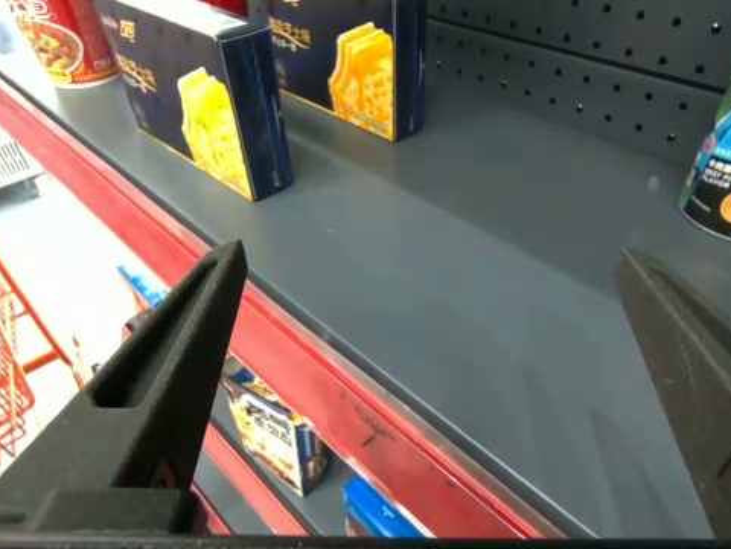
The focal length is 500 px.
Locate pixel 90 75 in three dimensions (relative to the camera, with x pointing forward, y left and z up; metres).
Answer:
(0.510, 0.271, 0.197)

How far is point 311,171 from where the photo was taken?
1.258ft

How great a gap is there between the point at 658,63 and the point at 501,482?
1.192ft

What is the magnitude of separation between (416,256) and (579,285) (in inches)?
3.80

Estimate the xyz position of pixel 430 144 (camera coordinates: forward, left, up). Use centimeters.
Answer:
(40.6, -5.3, 10.6)

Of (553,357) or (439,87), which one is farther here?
(439,87)

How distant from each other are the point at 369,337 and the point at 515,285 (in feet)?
0.295

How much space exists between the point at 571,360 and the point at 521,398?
36 millimetres

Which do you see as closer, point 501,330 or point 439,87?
point 501,330

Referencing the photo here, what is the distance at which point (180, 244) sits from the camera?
345 mm

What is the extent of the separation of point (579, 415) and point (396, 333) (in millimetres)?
97

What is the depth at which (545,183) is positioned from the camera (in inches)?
13.88

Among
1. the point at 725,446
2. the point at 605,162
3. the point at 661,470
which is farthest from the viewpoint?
the point at 605,162

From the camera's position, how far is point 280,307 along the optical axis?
289 millimetres

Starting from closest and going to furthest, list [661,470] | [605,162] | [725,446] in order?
[725,446]
[661,470]
[605,162]

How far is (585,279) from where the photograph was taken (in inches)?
11.13

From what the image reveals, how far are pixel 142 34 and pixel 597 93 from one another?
1.203 feet

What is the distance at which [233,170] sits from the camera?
35.3 cm

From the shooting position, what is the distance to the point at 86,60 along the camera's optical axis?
50.1cm

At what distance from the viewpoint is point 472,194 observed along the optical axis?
13.80 inches

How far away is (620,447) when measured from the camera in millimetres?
210

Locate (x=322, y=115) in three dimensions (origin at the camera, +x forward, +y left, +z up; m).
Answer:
(0.459, 0.039, 0.145)
